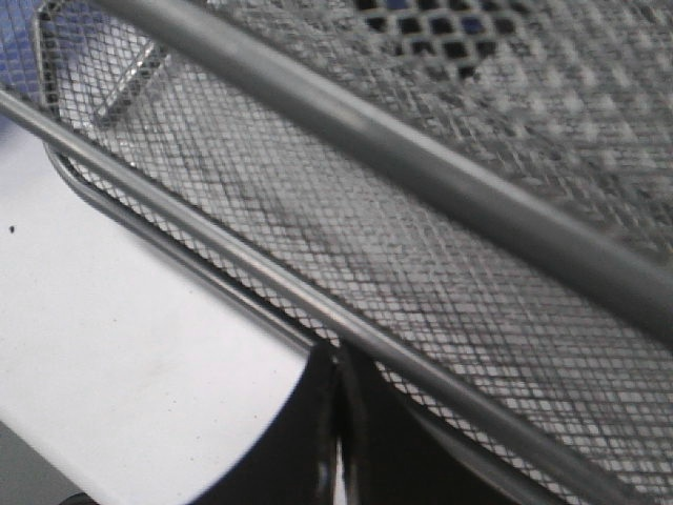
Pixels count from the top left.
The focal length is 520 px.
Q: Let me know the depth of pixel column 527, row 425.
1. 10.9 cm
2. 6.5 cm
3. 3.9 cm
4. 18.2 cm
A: 1. 10.9 cm
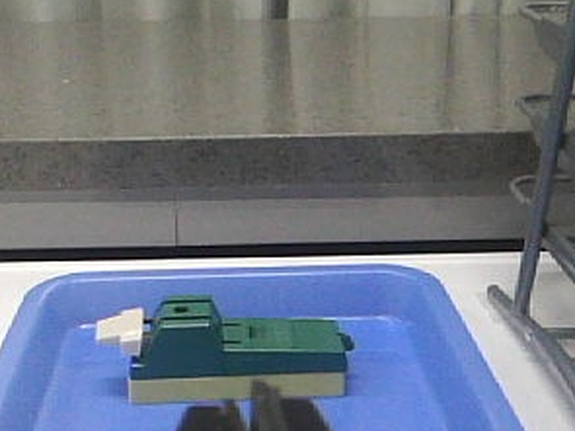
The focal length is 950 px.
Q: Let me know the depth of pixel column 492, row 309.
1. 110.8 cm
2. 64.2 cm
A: 2. 64.2 cm
